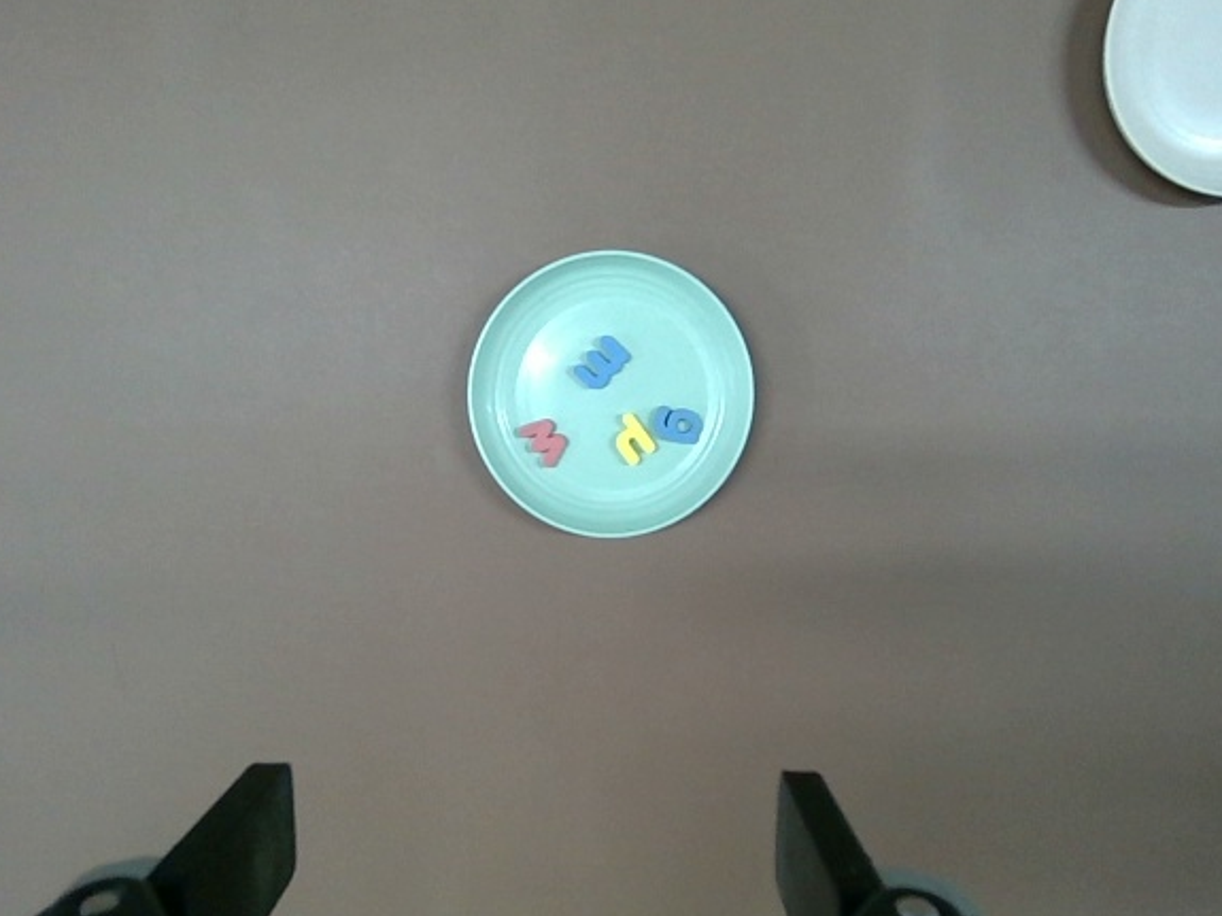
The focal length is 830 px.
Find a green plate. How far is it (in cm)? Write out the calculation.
Position in the image: (538, 332)
Opposite edges: (611, 251), (611, 538)
Size in pixels = 538 - 251 = 287 px
True size ≈ 20.0 cm
Depth = focal length * true size / size in pixels = 830 * 20.0 / 287 = 57.8 cm
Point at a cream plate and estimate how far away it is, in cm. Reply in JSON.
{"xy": [1186, 77], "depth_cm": 55.1}
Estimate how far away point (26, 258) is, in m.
0.591
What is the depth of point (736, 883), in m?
0.659
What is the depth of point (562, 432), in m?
0.600
